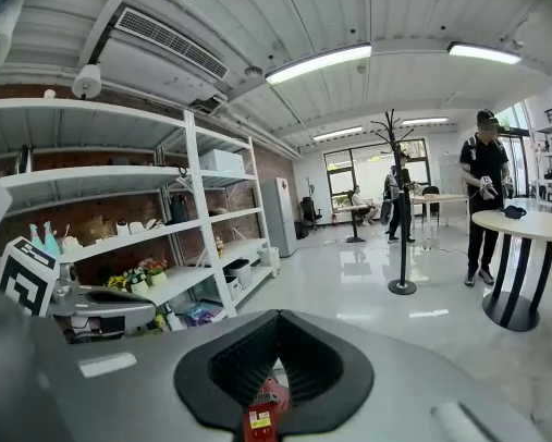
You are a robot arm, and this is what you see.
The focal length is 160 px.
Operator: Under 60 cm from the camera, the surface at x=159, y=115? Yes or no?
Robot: no
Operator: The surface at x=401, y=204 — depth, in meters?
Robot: Estimated at 1.250 m.
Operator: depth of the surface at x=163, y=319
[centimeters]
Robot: 101.1 cm from the camera.
